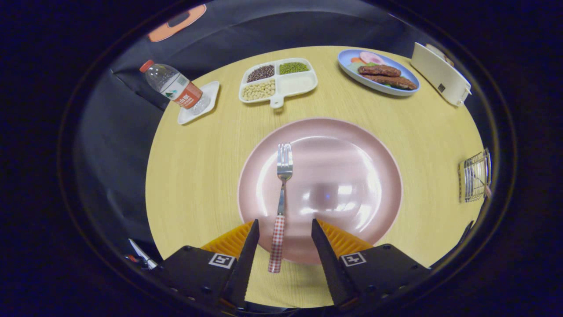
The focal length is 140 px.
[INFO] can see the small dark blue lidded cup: No
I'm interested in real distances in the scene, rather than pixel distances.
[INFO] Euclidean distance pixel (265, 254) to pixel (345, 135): 243 mm
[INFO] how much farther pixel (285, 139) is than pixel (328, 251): 127 mm
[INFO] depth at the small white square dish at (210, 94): 290 mm
